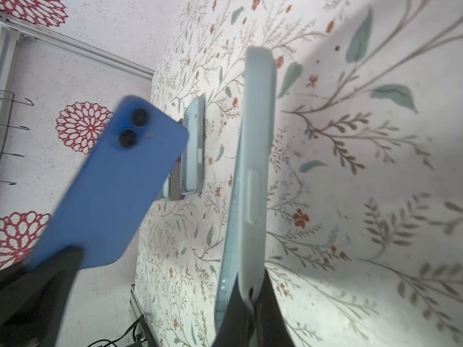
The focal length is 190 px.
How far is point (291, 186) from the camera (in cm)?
16.3
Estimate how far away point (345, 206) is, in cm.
12.7
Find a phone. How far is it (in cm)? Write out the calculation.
Position in the image: (111, 193)
Edge pixels: (75, 177), (143, 217)
Apparent size = sqrt((143 - 75)**2 + (217 - 177)**2) = 79 px
Physical size ~ 6.7 cm
Depth = focal length * physical size / apparent size = 190 * 6.7 / 79 = 16.1 cm
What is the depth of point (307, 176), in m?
0.152
